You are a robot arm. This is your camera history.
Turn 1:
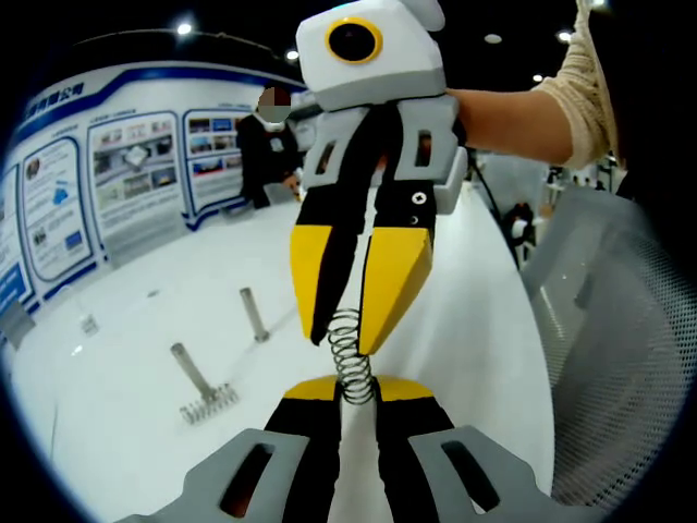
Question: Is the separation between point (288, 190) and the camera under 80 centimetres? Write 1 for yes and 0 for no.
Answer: 0

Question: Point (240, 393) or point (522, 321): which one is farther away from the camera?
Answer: point (522, 321)

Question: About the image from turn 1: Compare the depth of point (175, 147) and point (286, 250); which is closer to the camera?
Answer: point (286, 250)

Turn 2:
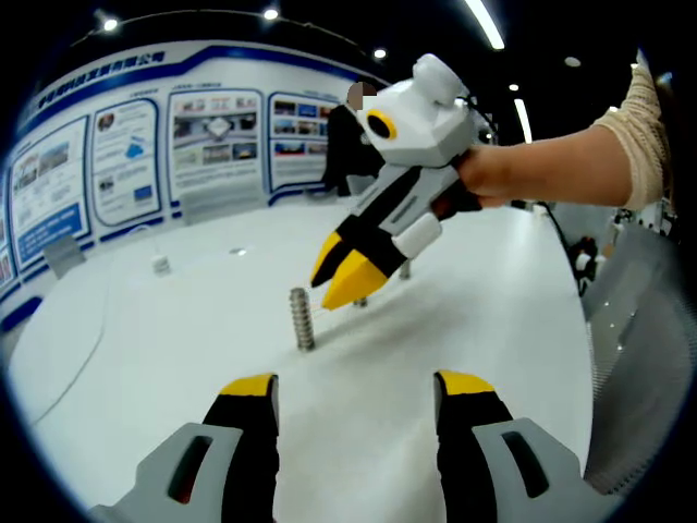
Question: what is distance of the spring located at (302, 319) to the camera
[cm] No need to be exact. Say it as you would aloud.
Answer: eighteen centimetres

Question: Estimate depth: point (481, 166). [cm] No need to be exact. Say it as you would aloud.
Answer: fourteen centimetres

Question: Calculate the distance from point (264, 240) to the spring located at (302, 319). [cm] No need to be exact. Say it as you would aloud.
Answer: thirty-nine centimetres

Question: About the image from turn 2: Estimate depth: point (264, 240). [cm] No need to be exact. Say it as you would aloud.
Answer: fifty-two centimetres

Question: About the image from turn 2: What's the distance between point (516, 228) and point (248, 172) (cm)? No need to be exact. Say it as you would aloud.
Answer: two hundred eleven centimetres

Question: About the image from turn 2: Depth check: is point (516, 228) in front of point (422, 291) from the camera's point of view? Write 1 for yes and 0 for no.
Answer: 0

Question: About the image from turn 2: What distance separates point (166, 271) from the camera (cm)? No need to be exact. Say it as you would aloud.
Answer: thirty-two centimetres

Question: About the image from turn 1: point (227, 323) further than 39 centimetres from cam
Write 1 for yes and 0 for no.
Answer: 0

